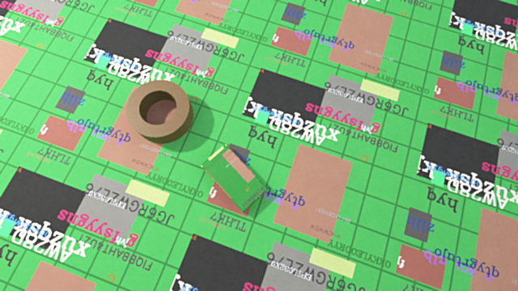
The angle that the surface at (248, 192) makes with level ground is 0 degrees.
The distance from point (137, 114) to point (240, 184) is 10.6 cm.
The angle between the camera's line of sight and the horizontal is 74 degrees.
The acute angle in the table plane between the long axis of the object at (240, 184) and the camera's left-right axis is 47 degrees.
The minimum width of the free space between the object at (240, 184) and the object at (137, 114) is 3.4 cm.
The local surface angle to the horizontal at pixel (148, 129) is 0 degrees.
